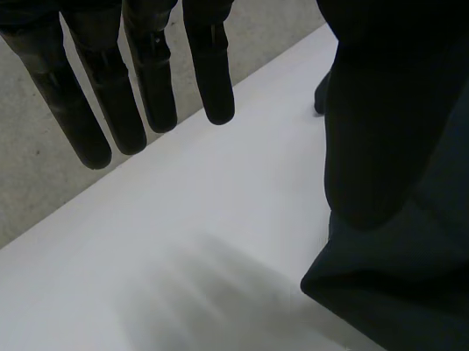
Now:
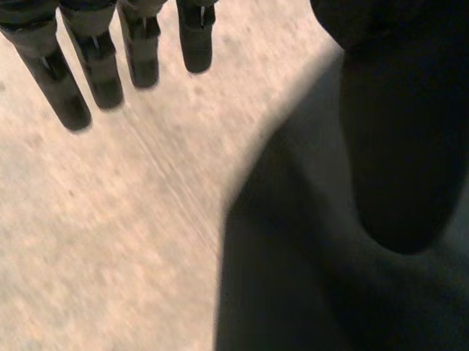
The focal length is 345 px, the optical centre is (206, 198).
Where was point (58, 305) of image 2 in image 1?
out of view
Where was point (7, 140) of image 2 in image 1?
out of view
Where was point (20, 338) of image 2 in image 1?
out of view
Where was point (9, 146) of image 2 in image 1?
out of view
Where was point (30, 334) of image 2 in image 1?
out of view
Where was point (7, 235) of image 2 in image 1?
out of view
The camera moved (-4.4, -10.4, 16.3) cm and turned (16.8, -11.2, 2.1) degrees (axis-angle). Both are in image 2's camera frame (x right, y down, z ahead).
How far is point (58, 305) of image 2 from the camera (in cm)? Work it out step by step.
Match in image 1: out of view, so can't triangulate
Depth ≈ 46.1 cm
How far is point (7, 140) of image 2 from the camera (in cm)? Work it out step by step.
Match in image 1: out of view, so can't triangulate
Depth ≈ 45.7 cm
